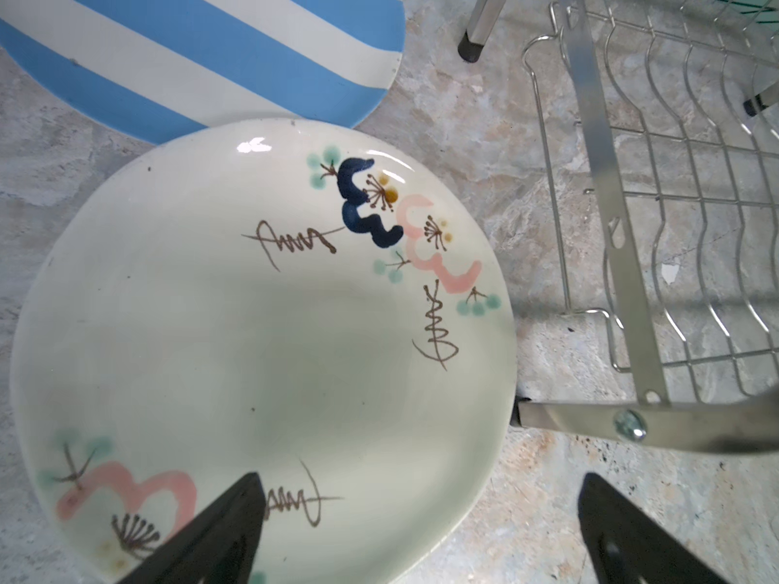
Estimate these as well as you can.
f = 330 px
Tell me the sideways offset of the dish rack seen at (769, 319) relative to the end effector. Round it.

Looks like 29 centimetres right.

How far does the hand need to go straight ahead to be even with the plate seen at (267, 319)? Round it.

I'd say 7 centimetres.

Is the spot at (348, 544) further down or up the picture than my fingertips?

The spot at (348, 544) is further down in the picture.

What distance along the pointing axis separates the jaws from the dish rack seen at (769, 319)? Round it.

17 centimetres from the fingertips.

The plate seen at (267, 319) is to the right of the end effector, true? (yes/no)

No

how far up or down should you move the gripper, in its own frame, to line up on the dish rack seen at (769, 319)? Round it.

You'd move 5 centimetres down.

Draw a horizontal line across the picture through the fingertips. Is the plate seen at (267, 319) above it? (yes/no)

Yes.

